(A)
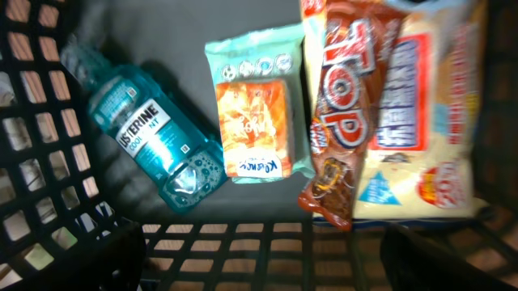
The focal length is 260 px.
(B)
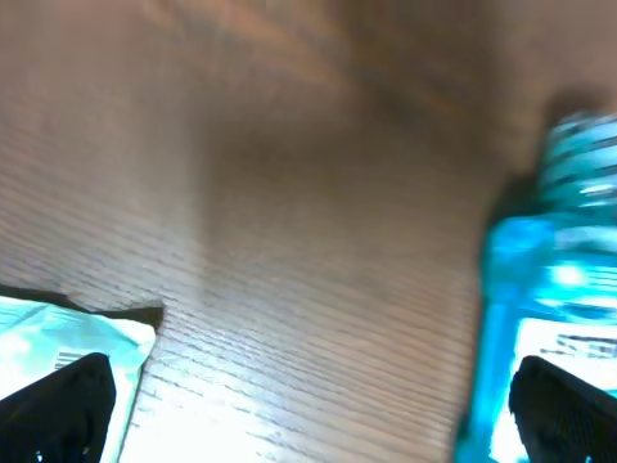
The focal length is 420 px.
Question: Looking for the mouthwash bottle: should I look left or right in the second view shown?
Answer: Right.

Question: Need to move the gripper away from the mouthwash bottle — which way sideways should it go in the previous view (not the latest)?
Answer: Right.

